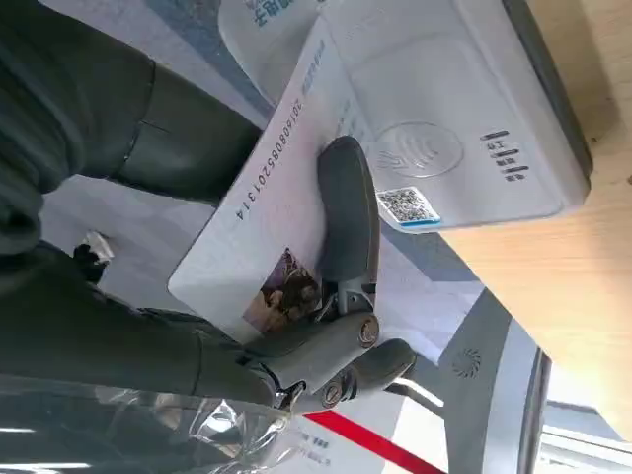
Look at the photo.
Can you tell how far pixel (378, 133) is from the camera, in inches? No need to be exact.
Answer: The depth of pixel (378, 133) is 6 in.
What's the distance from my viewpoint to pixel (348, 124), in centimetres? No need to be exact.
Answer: Relative to the camera, pixel (348, 124) sits at a depth of 15 cm.
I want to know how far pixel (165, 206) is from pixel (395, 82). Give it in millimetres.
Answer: The 3D distance between pixel (165, 206) and pixel (395, 82) comes to 2617 mm.
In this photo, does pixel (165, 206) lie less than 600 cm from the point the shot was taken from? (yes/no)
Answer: yes
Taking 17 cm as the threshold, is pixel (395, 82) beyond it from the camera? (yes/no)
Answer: no
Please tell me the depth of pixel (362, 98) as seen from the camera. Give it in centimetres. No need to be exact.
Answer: Pixel (362, 98) has a depth from the camera of 14 cm.
